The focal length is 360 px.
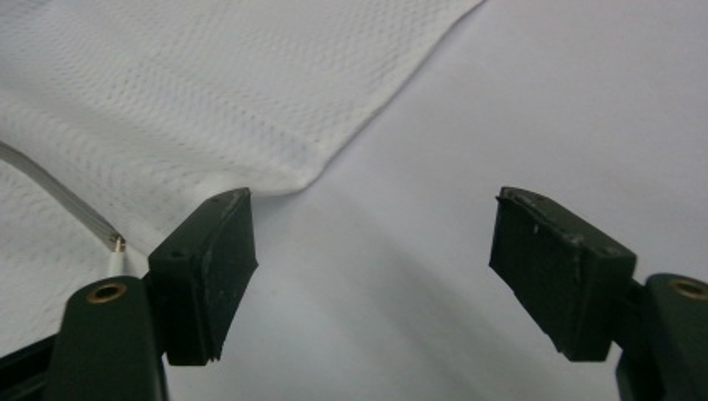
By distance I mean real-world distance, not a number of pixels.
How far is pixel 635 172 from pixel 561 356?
90 mm

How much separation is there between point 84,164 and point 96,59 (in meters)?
0.100

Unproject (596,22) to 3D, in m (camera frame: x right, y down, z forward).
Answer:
(0.137, -0.100, 0.203)

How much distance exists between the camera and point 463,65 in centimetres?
20.0

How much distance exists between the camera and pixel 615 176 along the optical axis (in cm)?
16.0

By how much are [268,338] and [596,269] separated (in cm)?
11.2

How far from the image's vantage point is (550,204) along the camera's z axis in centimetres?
8.7

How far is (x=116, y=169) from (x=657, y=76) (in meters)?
0.266

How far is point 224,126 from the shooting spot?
188mm

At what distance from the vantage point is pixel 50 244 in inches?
6.29

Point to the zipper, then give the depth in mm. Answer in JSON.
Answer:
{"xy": [50, 189], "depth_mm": 174}

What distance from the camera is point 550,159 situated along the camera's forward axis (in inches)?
6.60

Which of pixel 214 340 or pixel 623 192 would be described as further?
pixel 623 192

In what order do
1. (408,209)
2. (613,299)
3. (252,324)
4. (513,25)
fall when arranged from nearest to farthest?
(613,299) → (252,324) → (408,209) → (513,25)

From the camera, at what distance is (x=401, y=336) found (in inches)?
5.38

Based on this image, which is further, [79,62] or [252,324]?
[79,62]

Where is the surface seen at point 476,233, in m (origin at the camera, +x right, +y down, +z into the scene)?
(0.052, 0.014, 0.154)

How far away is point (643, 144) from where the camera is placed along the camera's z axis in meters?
0.166
